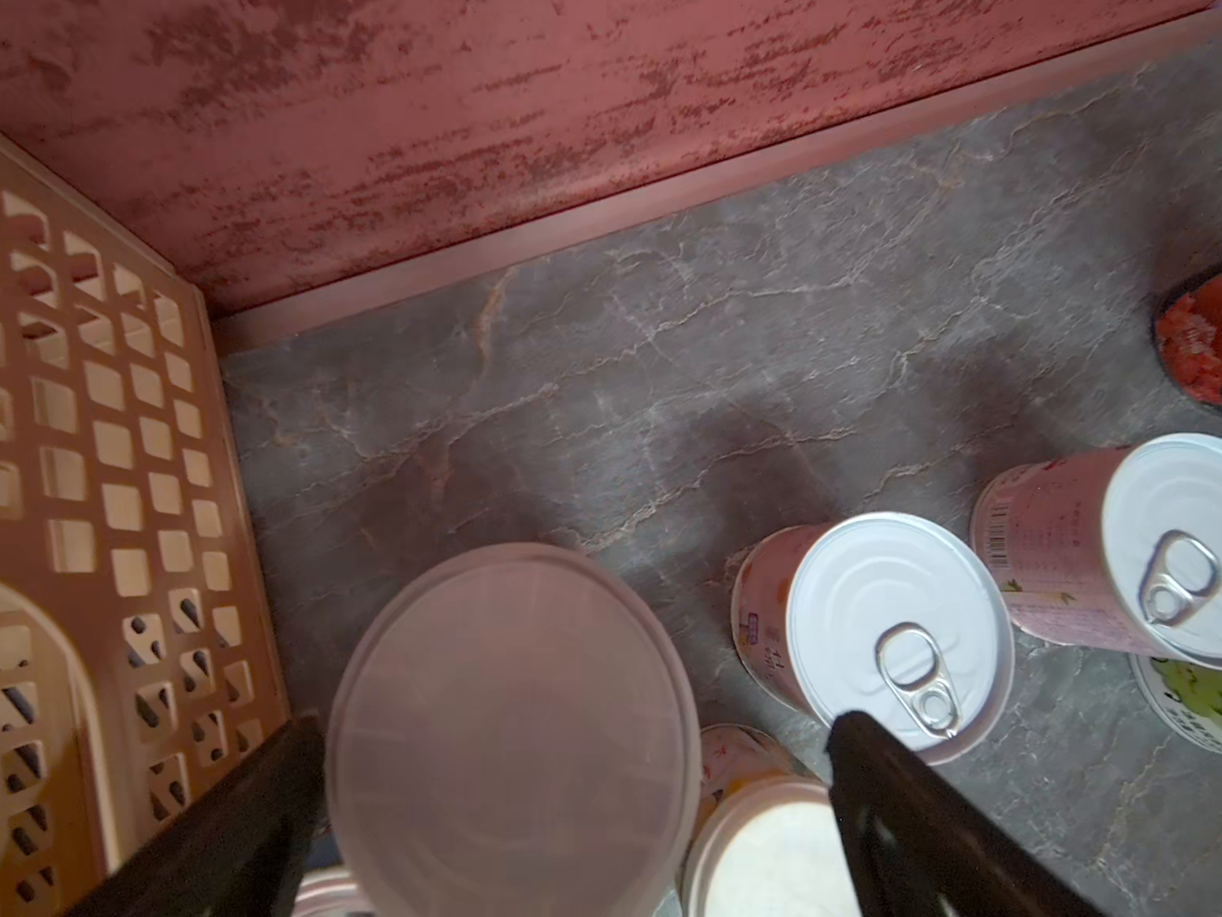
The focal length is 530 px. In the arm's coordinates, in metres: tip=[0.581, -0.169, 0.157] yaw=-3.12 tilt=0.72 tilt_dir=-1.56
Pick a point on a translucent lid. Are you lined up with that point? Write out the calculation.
Translucent lid: pixel (512, 732)
Spot straight below the gripper: (577, 740)
Offset right in the picture ≈ -0.011 m
Offset up in the picture ≈ 0.002 m
Picture right, in the arm's axes = (cos(yaw), sin(yaw)) = (cos(-3.12), sin(-3.12)) = (-1.000, -0.022)
Picture up, in the arm's axes = (-sin(yaw), cos(yaw)) = (0.022, -1.000)
Move = offset right * picture right + offset up * picture up = -0.011 * (-1.000, -0.022) + 0.002 * (0.022, -1.000) = (0.011, -0.002) m
Goal = tip + move = (0.581, -0.169) + (0.011, -0.002) = (0.592, -0.171) m
Length of the move = sqrt(0.011^2 + (-0.002)^2) = 0.011 m
Lined up (within 0.02 m)? 0.011 < 0.02, so yes
